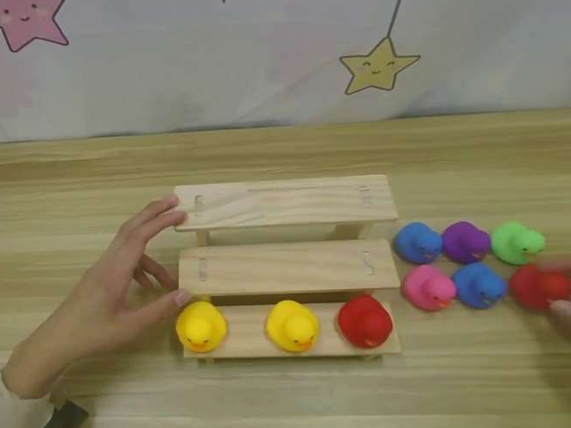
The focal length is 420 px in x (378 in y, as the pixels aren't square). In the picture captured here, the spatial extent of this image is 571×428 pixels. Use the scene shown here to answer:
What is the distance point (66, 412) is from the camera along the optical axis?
34.8 cm

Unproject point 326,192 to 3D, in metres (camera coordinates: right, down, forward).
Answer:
(0.036, -0.022, 0.409)

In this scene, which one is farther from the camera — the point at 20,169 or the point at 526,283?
the point at 20,169

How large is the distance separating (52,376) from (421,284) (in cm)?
36.4

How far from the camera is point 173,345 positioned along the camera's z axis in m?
0.430

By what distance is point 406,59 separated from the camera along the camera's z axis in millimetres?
542

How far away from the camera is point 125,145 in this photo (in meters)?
0.584

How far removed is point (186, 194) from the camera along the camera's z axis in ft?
1.300

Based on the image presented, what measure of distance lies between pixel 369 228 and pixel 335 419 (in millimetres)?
201

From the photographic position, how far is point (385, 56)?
0.531m

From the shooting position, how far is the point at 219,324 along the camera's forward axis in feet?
1.287

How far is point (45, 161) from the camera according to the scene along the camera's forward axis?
550 millimetres

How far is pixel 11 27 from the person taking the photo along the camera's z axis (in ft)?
1.380

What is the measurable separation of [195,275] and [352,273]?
14.5 cm

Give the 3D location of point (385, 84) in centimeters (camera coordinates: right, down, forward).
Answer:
(11.9, -17.8, 57.0)

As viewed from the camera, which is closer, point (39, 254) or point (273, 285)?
point (273, 285)

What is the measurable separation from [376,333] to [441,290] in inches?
4.01

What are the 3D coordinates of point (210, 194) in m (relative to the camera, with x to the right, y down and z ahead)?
(-0.071, -0.021, 0.397)

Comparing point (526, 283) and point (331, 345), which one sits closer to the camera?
point (331, 345)

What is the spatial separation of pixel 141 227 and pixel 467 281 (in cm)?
33.1

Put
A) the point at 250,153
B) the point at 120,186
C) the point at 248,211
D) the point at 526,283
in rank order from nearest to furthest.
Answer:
the point at 248,211 < the point at 526,283 < the point at 120,186 < the point at 250,153

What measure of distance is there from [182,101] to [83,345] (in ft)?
1.304

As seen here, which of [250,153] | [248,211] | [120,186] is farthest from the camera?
[250,153]
